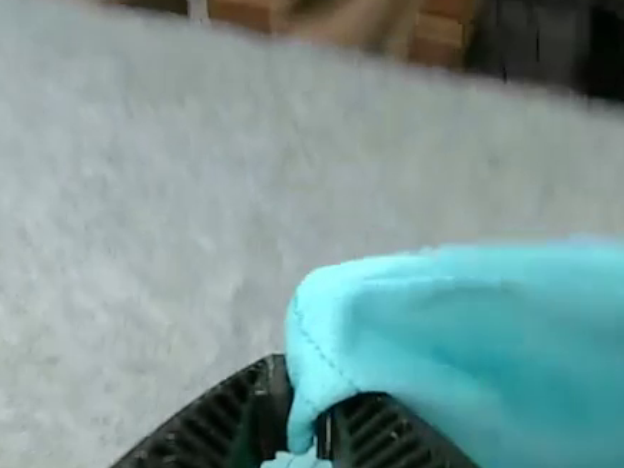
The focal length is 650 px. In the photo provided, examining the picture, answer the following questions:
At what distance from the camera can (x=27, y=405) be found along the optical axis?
39.8 cm

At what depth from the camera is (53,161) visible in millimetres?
503

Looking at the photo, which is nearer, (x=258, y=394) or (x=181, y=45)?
(x=258, y=394)

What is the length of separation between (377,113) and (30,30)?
31.2 centimetres

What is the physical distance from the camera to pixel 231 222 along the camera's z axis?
1.535 ft

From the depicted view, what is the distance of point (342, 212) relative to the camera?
47.0 centimetres

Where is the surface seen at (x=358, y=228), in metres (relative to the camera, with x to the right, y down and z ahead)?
(0.033, -0.004, 0.462)

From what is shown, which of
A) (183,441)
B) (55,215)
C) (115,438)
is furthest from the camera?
(55,215)

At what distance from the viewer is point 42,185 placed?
0.490 m

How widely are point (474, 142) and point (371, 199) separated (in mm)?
96

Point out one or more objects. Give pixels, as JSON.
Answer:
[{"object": "teal shirt", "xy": [570, 378]}]

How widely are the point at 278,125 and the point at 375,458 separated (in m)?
0.435

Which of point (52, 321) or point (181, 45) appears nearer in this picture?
point (52, 321)

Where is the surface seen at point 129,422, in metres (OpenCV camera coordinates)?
(-0.110, 0.114, 0.391)

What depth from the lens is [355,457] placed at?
0.330 feet

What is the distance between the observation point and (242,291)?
1.436 ft

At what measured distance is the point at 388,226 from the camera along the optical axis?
18.19 inches

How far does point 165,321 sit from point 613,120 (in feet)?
1.213
